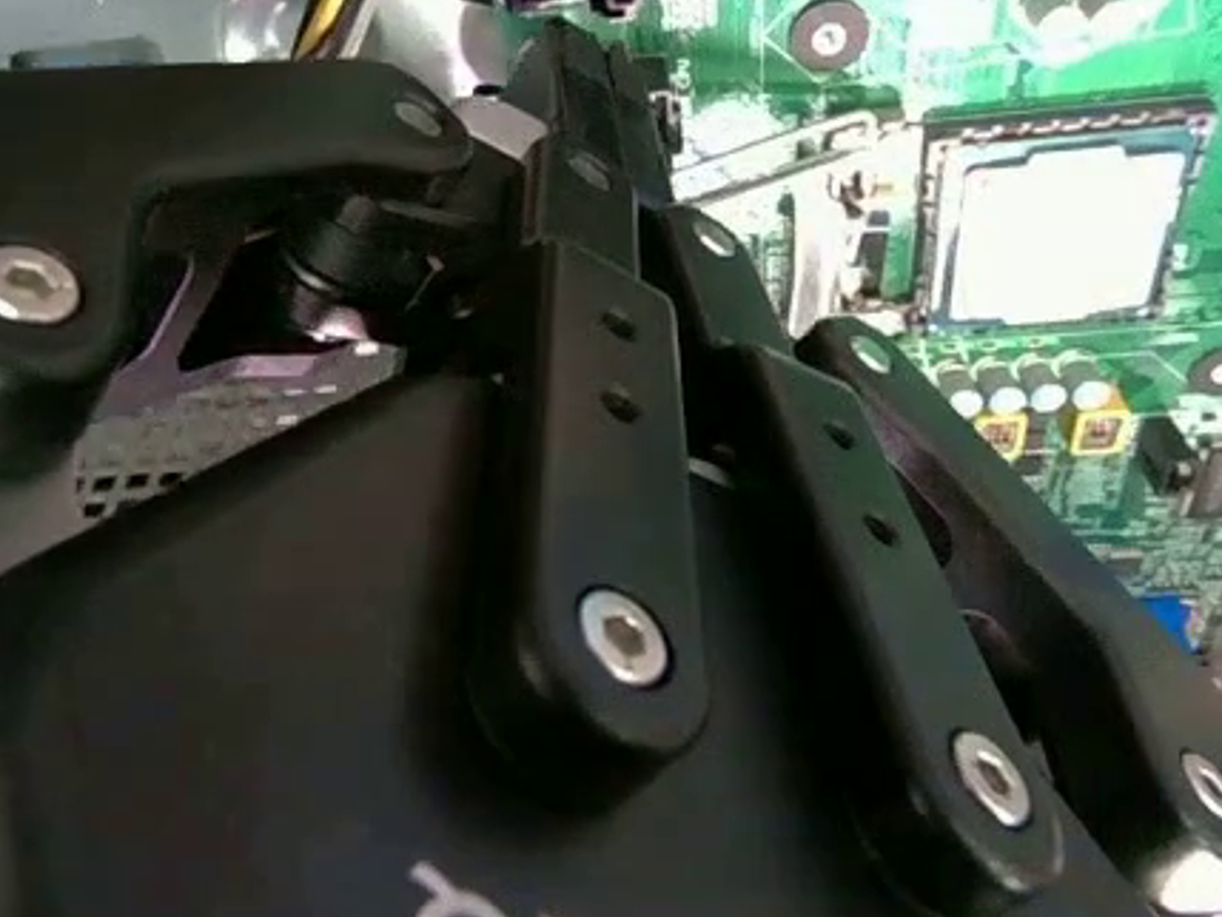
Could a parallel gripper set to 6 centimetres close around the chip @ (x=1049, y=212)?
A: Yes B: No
A
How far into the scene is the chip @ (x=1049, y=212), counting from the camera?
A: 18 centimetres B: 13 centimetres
A
